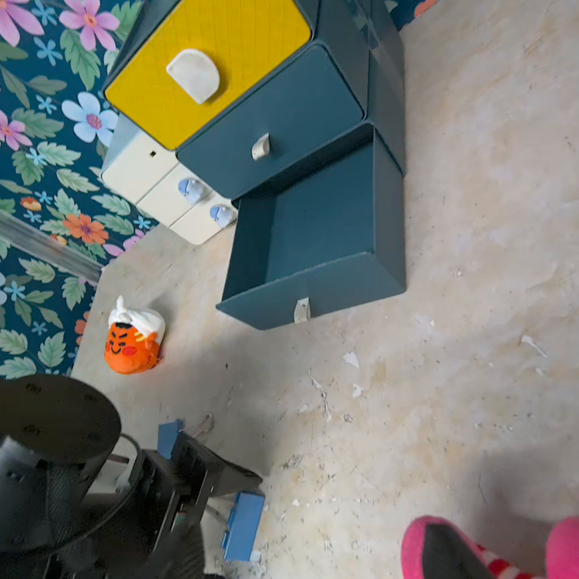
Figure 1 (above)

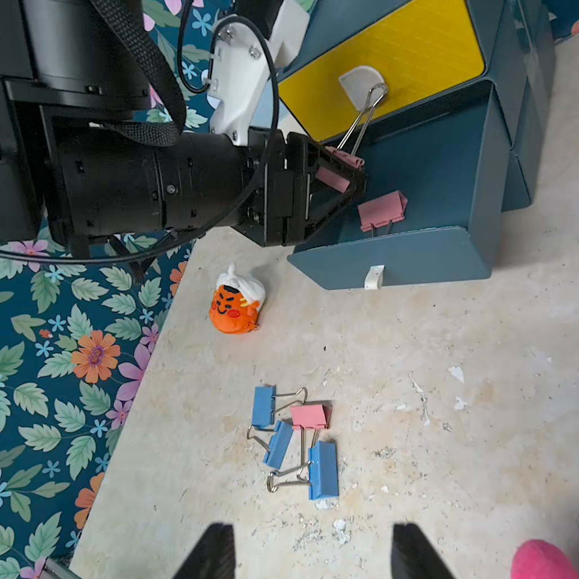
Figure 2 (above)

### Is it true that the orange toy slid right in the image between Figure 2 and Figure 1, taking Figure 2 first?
no

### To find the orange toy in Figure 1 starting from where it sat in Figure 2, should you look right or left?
left

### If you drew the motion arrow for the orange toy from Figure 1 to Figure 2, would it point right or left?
right

